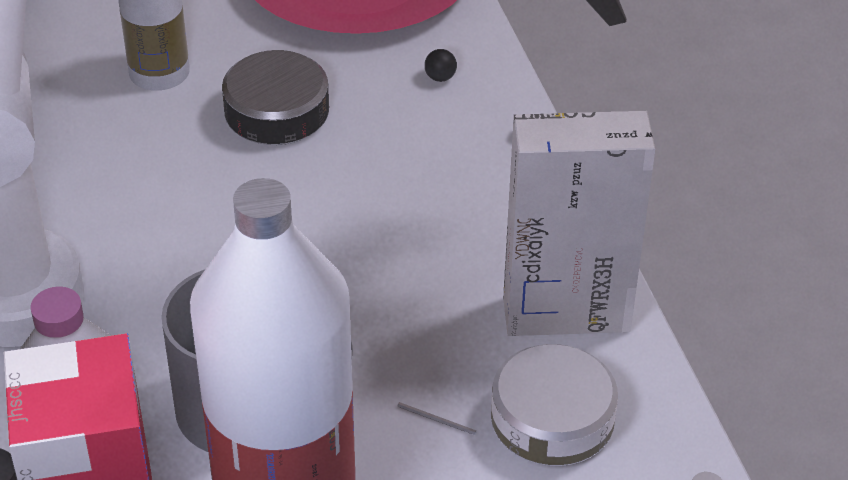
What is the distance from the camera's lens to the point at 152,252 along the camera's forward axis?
132.9cm

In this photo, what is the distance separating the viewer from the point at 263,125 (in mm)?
1394

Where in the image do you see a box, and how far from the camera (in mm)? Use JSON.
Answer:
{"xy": [576, 221], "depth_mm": 1192}

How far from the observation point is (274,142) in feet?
4.614

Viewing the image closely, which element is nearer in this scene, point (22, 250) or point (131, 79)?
point (22, 250)

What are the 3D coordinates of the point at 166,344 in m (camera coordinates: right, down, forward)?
(-0.168, 0.068, 1.152)

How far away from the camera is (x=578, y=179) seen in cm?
116.4

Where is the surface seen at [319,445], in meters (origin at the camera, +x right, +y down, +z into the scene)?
(-0.060, 0.118, 1.014)

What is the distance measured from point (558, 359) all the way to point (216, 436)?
0.287 meters

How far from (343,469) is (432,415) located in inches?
6.81

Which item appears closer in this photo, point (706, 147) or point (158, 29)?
point (158, 29)

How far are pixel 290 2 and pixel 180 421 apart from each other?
18.36 inches

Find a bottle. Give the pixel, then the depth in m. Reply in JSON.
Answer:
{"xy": [274, 349], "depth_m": 0.947}

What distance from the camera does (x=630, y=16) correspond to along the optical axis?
117.75 inches

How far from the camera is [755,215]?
265.5cm

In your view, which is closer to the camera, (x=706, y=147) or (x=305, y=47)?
(x=305, y=47)

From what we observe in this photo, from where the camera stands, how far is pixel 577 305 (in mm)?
1252

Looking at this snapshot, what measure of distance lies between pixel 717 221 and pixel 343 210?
1.377 m

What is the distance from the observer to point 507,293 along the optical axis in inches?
49.62
